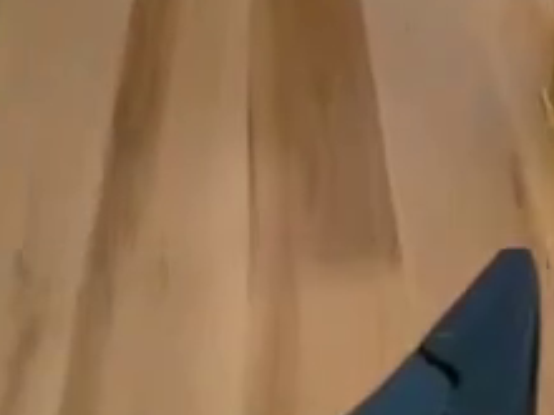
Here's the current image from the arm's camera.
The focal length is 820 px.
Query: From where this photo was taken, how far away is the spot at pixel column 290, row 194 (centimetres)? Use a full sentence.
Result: The spot at pixel column 290, row 194 appears at a camera distance of 25.7 centimetres.
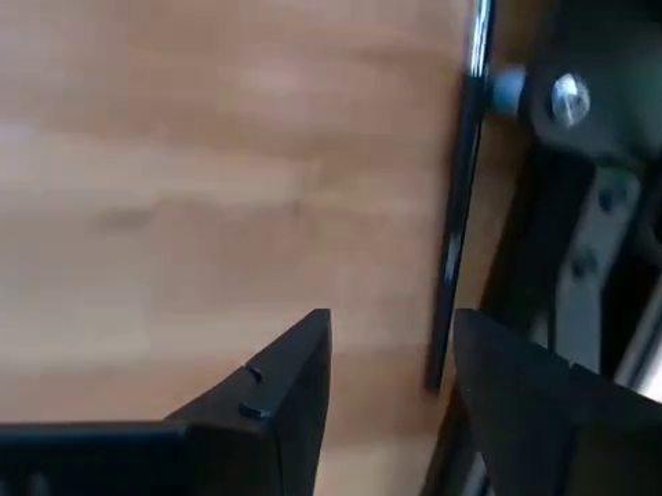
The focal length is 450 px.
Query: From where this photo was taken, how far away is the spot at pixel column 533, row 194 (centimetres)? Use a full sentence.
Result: The spot at pixel column 533, row 194 appears at a camera distance of 12.9 centimetres.
